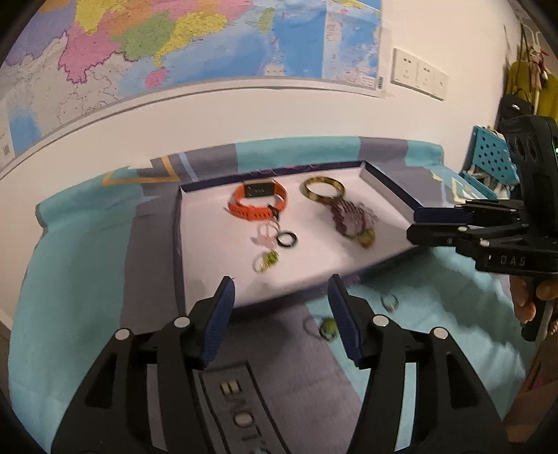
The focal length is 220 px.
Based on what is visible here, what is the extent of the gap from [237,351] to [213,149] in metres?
0.296

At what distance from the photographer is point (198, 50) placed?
0.223 m

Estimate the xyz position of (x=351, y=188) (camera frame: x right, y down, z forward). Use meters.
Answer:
(0.112, -0.059, 0.323)

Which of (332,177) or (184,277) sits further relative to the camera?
(332,177)

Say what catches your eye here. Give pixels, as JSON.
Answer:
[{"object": "dark purple beaded strand", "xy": [348, 217]}, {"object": "orange watch", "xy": [259, 204]}, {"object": "green-stoned ring", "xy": [266, 261]}, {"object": "coloured map", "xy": [174, 45]}, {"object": "gold bangle", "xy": [323, 189]}, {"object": "thin ring", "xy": [390, 302]}]

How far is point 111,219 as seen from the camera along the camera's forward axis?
0.816 ft

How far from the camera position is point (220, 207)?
0.890 feet

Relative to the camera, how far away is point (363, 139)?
0.412m

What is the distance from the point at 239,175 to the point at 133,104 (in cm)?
21.5

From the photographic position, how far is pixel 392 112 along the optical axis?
0.404 metres

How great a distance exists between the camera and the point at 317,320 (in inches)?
6.52

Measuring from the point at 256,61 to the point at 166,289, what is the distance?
0.338m

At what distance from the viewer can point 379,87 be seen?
354mm

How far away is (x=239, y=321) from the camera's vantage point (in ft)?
0.511

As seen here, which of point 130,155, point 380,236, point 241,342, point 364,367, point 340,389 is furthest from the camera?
point 130,155

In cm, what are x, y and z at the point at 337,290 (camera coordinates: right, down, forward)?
(2.9, 3.3, 10.3)

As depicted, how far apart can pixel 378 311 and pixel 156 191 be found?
35.9 cm

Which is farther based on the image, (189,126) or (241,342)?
(189,126)
